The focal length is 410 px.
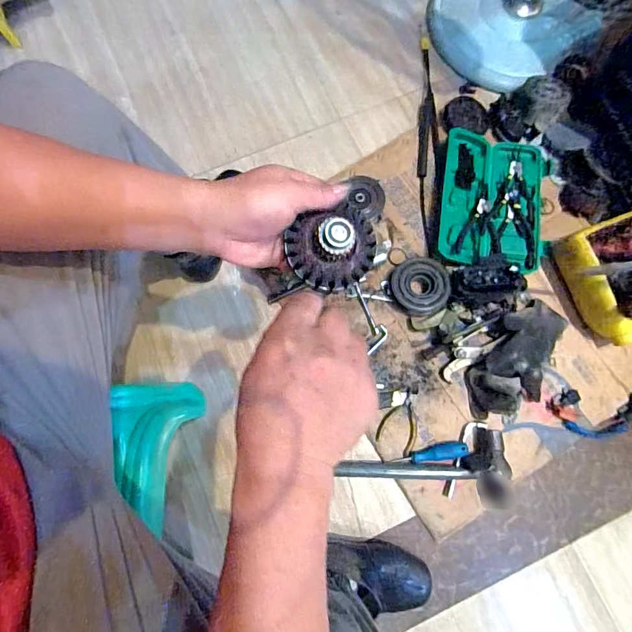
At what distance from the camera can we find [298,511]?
22.8 cm

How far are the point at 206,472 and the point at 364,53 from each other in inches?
39.43

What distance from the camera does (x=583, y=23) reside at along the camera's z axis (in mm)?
963

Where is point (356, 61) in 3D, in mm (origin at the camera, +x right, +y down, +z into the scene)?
(97, -610, 974)

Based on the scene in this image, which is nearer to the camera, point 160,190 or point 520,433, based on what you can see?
point 160,190

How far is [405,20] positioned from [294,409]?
1122 millimetres

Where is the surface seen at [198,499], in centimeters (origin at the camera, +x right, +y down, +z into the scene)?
(-21.0, 33.0, 72.8)

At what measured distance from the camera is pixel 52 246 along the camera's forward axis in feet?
1.08

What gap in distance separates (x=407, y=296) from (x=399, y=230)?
0.16 metres

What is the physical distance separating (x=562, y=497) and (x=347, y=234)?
700 mm

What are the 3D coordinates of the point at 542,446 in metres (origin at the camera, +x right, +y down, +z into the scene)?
(0.414, 0.237, 0.741)

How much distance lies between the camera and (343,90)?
0.95 metres

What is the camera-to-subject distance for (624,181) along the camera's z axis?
82.2 cm

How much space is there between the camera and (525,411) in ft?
2.46

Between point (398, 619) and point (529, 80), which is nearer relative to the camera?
point (398, 619)

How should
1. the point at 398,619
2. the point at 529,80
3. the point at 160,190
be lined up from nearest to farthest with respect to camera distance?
1. the point at 160,190
2. the point at 398,619
3. the point at 529,80

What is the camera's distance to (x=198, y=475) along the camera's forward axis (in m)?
0.74

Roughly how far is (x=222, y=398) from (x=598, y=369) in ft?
2.35

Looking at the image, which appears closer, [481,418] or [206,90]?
[481,418]

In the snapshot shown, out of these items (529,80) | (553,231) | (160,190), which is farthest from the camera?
(529,80)

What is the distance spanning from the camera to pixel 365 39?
38.88 inches

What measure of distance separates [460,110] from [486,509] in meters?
0.82

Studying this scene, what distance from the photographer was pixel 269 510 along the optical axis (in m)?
0.22
